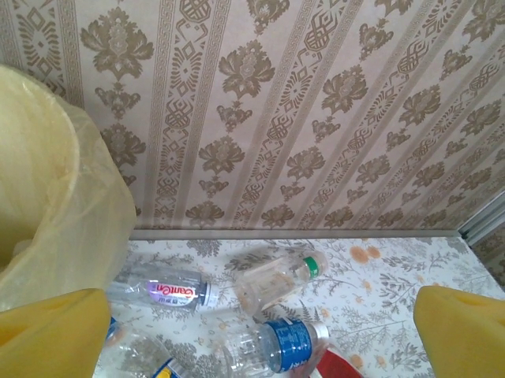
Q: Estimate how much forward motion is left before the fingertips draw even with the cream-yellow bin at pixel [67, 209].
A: 0.068 metres in the pointing direction.
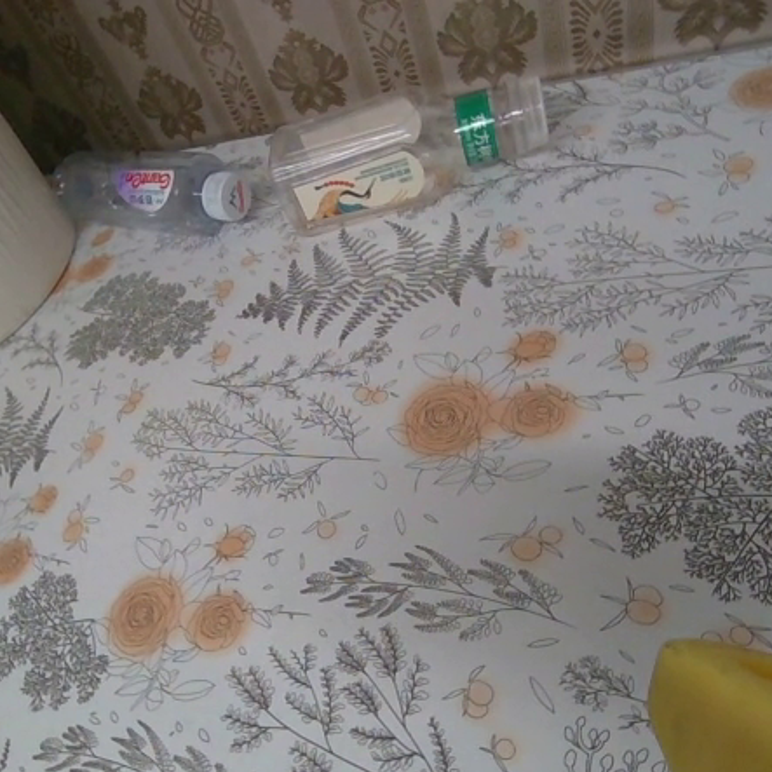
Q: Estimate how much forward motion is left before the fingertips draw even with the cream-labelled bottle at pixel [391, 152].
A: 0.356 metres in the pointing direction.
